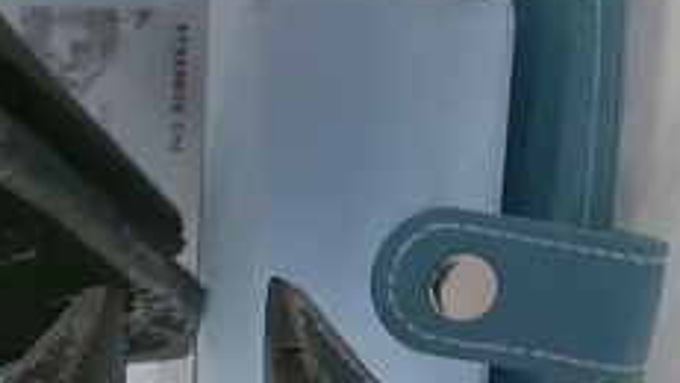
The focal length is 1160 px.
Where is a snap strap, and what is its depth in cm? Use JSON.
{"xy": [519, 296], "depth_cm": 17.4}
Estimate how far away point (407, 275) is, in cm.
18.3
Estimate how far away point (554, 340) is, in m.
0.173
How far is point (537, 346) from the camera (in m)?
0.174
